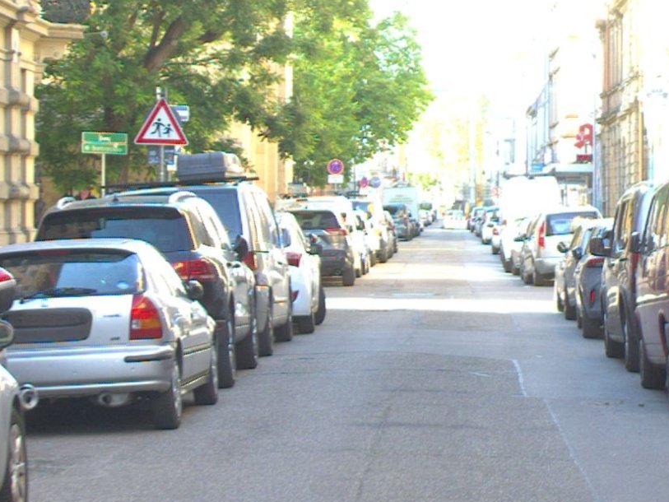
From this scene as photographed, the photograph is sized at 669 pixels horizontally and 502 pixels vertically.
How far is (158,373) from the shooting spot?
19460 millimetres

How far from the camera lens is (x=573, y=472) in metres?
16.7

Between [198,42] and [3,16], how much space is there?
2112 centimetres

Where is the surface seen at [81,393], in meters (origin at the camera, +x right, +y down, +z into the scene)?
(-1.75, 0.98, 19.49)

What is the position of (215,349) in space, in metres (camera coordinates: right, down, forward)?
(-0.87, 0.72, 20.61)

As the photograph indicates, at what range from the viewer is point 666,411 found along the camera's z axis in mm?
21959

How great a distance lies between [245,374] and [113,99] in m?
38.7

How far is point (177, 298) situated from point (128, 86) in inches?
1448

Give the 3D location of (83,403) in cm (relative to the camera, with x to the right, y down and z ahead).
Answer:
(-175, 106, 1968)

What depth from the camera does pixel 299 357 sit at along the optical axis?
28.8m

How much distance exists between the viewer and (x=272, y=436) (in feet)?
62.2

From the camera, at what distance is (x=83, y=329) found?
1954cm

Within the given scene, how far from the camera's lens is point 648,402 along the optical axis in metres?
23.0

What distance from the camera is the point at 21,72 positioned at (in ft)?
129

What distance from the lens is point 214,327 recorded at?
2096cm

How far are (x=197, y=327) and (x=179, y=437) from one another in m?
1.06
